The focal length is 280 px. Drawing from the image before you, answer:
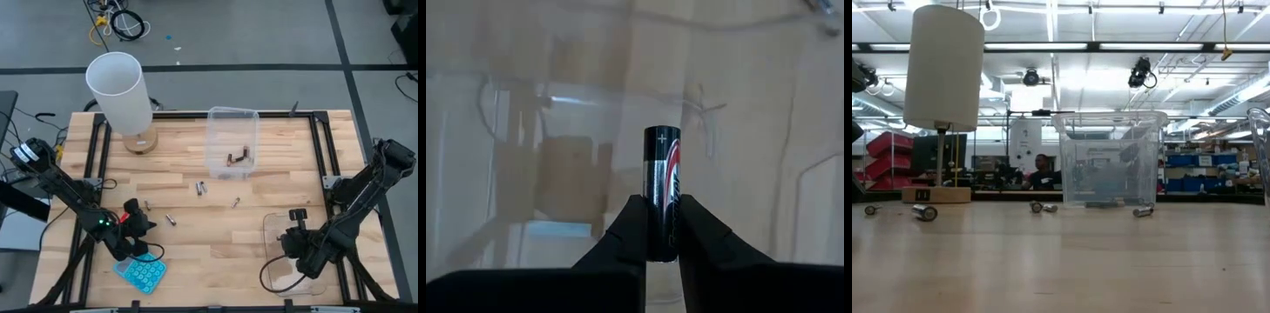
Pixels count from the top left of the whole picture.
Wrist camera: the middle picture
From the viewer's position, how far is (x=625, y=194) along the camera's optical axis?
191 mm

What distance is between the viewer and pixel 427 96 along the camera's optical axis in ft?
0.533

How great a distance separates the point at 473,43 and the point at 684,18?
0.139 m

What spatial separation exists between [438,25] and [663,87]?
14.2 cm

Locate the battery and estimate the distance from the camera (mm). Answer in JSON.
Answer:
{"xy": [662, 188], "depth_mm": 93}

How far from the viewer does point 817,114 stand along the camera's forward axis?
22.8cm

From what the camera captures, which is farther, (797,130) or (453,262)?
(797,130)

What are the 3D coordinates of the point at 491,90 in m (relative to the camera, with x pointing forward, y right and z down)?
(0.171, -0.088, -0.041)

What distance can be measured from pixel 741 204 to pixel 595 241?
4.35 inches

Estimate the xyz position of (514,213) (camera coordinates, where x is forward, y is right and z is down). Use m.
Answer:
(0.174, -0.075, 0.036)

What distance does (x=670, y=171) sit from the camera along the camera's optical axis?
9.5 centimetres

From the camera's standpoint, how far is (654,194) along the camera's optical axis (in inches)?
3.68

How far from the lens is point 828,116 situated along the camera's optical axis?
0.230 metres

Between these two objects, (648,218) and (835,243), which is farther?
(835,243)

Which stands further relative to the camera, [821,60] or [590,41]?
[821,60]

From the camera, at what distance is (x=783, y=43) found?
0.721 feet

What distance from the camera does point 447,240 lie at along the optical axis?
165mm

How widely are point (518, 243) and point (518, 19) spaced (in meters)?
0.140
